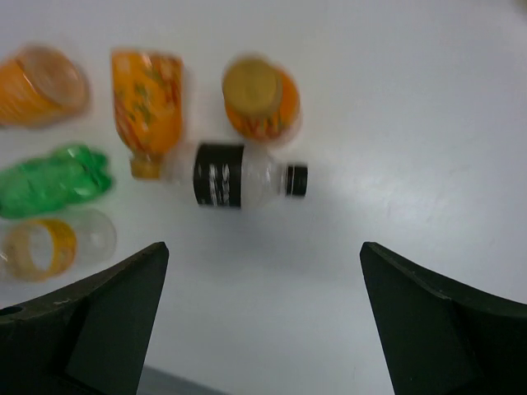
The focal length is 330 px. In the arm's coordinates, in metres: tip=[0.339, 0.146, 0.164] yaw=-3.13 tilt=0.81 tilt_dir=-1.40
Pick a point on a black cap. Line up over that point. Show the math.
Black cap: at (297, 172)
Spot straight below the gripper: (294, 215)
Gap right in the picture: about 0.005 m
Gap up in the picture: about 0.042 m
Picture right, in the arm's axes = (cos(yaw), sin(yaw)) = (cos(-3.13), sin(-3.13)) = (-1.000, -0.012)
Picture up, in the arm's axes = (-sin(yaw), cos(yaw)) = (0.012, -1.000)
Move = gap right * picture right + gap up * picture up = 0.005 * (-1.000, -0.012) + 0.042 * (0.012, -1.000) = (-0.004, -0.042) m
Target = tip + move = (0.339, 0.146) + (-0.004, -0.042) = (0.335, 0.104) m
Distance to move = sqrt((-0.004)^2 + (-0.042)^2) = 0.042 m
Already lined up (within 0.02 m)? 0.042 >= 0.02, so no
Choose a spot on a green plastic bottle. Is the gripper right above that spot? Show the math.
Green plastic bottle: at (72, 176)
Spot straight below the gripper: (294, 215)
Gap right in the picture: about -0.213 m
Gap up in the picture: about 0.040 m
Picture right, in the arm's axes = (cos(yaw), sin(yaw)) = (cos(-3.13), sin(-3.13)) = (-1.000, -0.012)
Picture up, in the arm's axes = (-sin(yaw), cos(yaw)) = (0.012, -1.000)
Move = gap right * picture right + gap up * picture up = -0.213 * (-1.000, -0.012) + 0.040 * (0.012, -1.000) = (0.213, -0.037) m
Target = tip + move = (0.339, 0.146) + (0.213, -0.037) = (0.552, 0.109) m
Distance to move = sqrt(0.213^2 + (-0.037)^2) = 0.216 m
Lined up (within 0.02 m)? 0.216 >= 0.02, so no
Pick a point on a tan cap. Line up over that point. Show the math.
Tan cap: at (251, 81)
Spot straight below the gripper: (294, 215)
Gap right in the picture: about -0.019 m
Gap up in the picture: about 0.098 m
Picture right, in the arm's axes = (cos(yaw), sin(yaw)) = (cos(-3.13), sin(-3.13)) = (-1.000, -0.012)
Picture up, in the arm's axes = (-sin(yaw), cos(yaw)) = (0.012, -1.000)
Move = gap right * picture right + gap up * picture up = -0.019 * (-1.000, -0.012) + 0.098 * (0.012, -1.000) = (0.020, -0.098) m
Target = tip + move = (0.339, 0.146) + (0.020, -0.098) = (0.359, 0.048) m
Distance to move = sqrt(0.020^2 + (-0.098)^2) = 0.100 m
Already lined up (within 0.02 m)? 0.100 >= 0.02, so no
